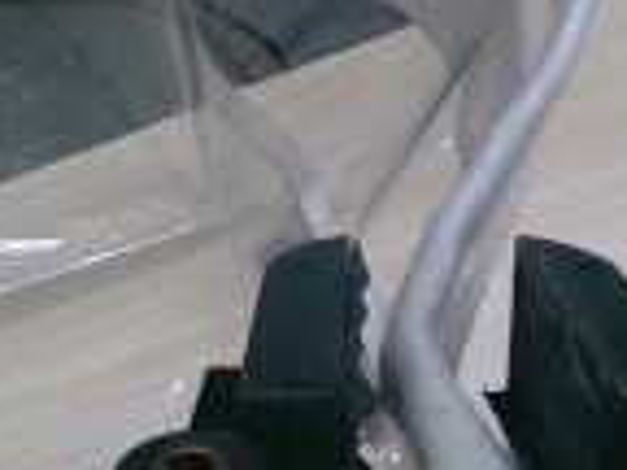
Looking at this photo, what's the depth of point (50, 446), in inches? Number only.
11.6
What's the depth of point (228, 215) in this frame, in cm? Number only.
34.0
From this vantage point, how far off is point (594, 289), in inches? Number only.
3.8
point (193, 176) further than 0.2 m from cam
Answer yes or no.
yes
